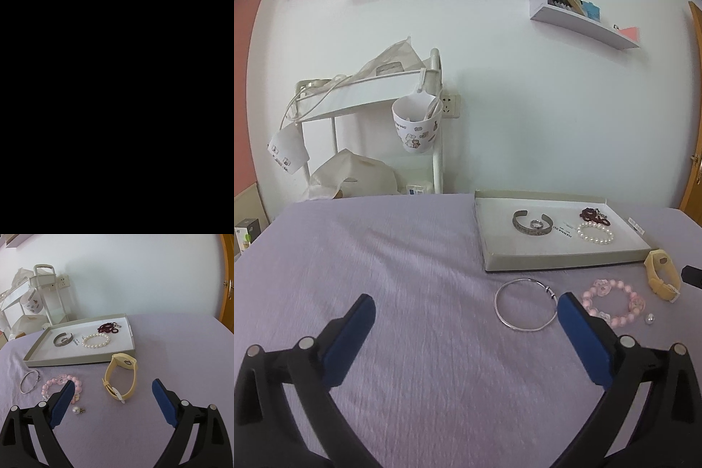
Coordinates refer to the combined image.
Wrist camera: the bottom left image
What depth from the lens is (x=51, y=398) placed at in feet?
0.235

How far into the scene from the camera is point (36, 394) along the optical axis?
17.5cm

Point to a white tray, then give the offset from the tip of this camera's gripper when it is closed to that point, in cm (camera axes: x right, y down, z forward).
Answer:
(85, 358), offset (-6.1, -2.1, 8.7)

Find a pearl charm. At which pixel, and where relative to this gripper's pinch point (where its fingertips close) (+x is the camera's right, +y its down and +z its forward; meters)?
(76, 411), offset (-0.060, 0.058, 0.018)

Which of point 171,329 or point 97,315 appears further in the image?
point 97,315

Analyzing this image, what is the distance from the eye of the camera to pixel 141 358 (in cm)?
22.8

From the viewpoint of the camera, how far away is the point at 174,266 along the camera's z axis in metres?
0.508

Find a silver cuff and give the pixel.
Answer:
[63, 340]

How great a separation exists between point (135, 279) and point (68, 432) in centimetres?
77.2

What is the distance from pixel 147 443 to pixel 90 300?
0.773 meters

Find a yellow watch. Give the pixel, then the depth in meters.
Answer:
[123,376], 0.199 meters

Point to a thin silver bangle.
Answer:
[29,382]

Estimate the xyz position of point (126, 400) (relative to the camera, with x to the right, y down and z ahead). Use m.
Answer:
(0.015, 0.078, 0.163)

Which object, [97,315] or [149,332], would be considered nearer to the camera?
[149,332]

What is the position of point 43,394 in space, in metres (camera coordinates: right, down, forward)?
(-0.145, 0.087, 0.170)

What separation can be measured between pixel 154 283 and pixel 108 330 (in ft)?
1.831

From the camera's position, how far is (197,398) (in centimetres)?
13.9

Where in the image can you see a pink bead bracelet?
[56,383]

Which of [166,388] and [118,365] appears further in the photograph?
[118,365]

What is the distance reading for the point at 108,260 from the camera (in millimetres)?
508

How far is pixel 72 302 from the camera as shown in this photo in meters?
0.681

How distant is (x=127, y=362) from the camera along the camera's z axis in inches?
7.53

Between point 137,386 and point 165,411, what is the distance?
4.26 inches
